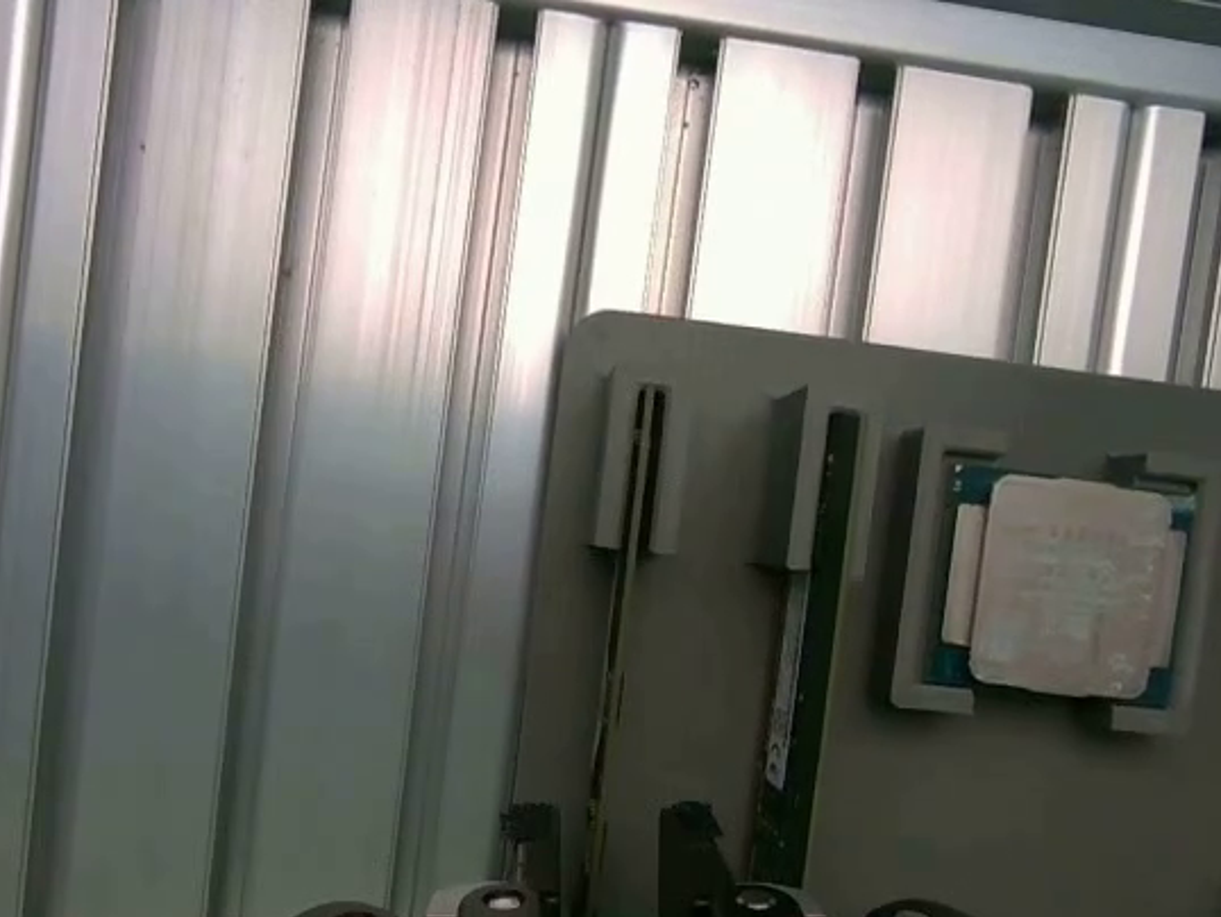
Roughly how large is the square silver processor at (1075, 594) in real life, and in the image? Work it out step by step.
Actual size ≈ 4.3 cm
Edge pixels: (1061, 692), (1092, 481)
Size in the image = √((1092 - 1061)² + (692 - 481)²) = 213 px
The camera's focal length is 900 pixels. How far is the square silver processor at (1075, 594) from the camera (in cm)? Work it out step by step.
Distance from the camera = focal length × actual size / size in the image = 900 × 4.3 / 213 = 18.2 cm
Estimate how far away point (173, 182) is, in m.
0.189
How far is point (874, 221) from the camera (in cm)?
19.7
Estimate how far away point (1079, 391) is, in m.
0.193
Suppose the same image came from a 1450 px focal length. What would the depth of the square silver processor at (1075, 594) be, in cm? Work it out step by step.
Distance from the camera = focal length × actual size / size in the image = 1450 × 4.3 / 213 = 29.3 cm
